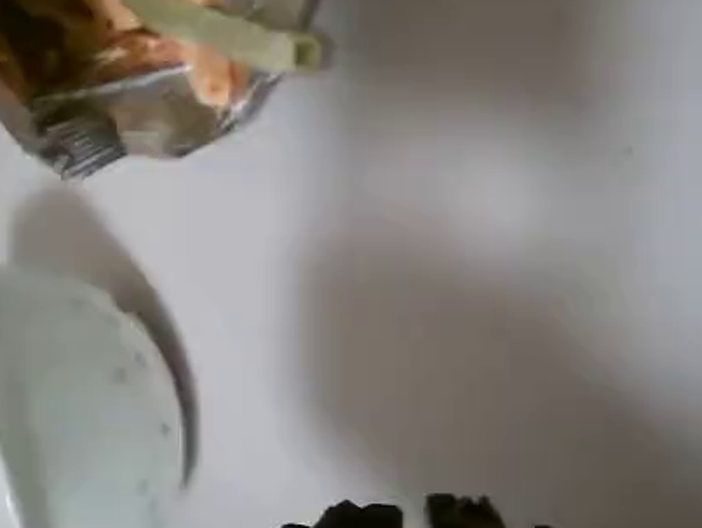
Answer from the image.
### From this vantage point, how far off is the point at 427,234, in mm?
around 171 millimetres

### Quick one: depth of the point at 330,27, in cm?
around 17.3 centimetres

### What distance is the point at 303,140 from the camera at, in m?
around 0.188 metres

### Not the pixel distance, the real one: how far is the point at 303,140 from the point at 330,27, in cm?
around 2.5 centimetres

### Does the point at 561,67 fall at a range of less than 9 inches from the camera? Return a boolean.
true

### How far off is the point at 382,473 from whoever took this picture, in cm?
around 20.0 centimetres

